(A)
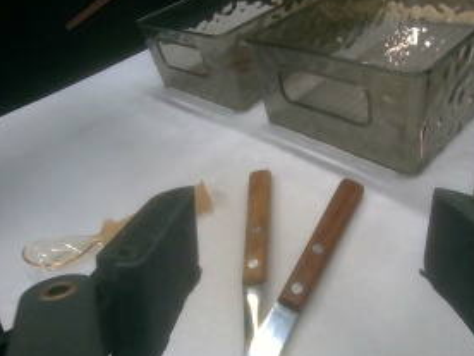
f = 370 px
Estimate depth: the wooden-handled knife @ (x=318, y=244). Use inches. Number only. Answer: 8.2
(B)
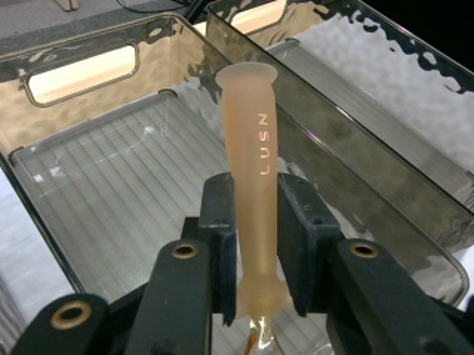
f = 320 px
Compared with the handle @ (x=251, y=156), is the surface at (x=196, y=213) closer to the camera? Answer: Nope
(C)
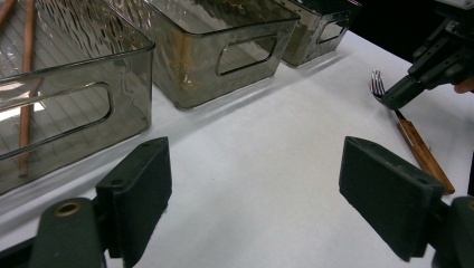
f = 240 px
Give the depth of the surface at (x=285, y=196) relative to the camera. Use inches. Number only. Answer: 7.7
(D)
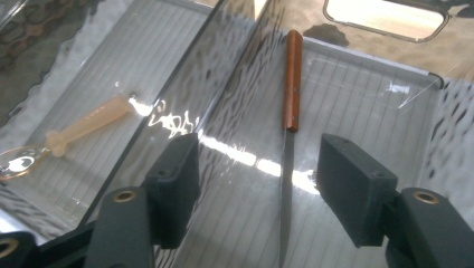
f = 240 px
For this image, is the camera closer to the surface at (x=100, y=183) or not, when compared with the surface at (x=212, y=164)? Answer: Nope
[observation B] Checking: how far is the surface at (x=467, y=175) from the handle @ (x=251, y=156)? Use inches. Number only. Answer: 12.8
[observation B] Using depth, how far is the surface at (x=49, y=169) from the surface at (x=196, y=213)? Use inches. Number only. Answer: 4.5
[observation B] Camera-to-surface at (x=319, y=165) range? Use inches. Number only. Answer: 8.2
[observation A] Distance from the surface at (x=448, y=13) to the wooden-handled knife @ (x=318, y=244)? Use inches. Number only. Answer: 14.0
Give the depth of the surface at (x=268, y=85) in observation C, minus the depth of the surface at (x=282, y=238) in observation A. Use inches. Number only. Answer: 2.6
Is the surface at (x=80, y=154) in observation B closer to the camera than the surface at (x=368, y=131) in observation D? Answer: Nope
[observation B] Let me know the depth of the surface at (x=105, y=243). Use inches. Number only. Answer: 8.3
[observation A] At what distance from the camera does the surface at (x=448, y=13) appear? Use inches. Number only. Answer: 15.8
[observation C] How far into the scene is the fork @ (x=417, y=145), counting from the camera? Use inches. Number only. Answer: 10.7
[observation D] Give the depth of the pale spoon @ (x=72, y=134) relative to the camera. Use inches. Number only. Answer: 8.8
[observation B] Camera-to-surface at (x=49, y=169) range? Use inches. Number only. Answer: 9.1
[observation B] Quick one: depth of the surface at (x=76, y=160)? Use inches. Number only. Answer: 9.5
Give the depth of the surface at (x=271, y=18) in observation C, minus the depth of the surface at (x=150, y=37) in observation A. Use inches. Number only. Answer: -4.8
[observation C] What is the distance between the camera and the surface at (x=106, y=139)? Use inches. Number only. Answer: 6.8
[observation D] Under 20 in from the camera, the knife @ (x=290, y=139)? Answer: Yep
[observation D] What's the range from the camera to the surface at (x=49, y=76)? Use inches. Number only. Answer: 9.2
